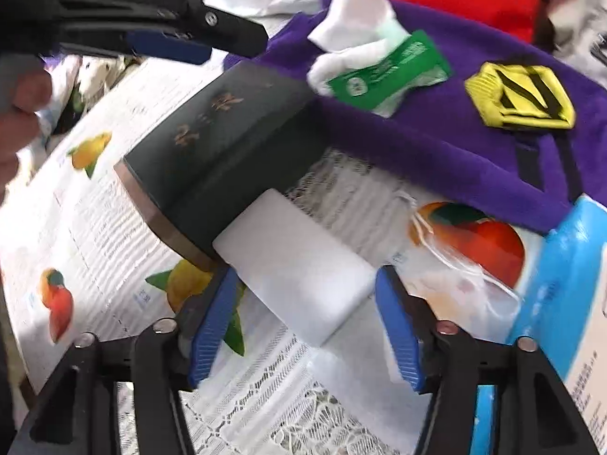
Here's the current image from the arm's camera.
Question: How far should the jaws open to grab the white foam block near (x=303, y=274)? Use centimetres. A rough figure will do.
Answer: Something like 5 cm.

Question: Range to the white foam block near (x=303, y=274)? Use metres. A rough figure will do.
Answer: Approximately 0.14 m.

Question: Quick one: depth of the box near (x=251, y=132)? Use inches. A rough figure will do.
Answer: Maybe 6 in.

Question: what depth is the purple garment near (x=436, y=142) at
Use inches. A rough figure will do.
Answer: The camera is 6 in from the purple garment near (x=436, y=142).

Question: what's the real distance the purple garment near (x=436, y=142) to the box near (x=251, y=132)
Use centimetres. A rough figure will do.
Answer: They're about 11 cm apart.

